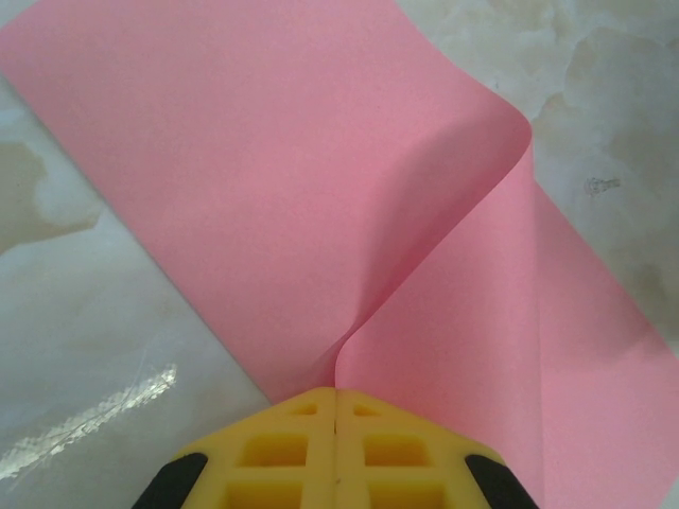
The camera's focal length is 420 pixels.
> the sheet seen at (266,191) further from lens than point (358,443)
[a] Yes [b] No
[a]
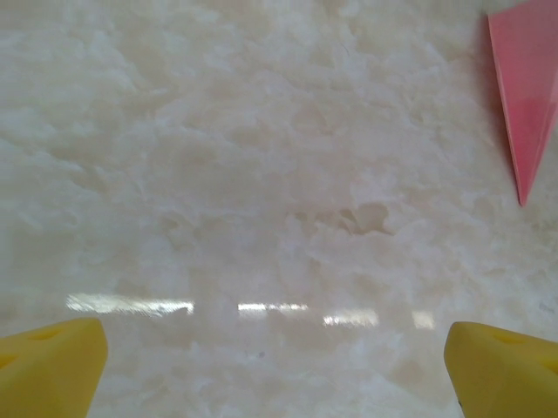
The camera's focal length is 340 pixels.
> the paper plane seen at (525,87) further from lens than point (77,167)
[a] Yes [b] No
[a]
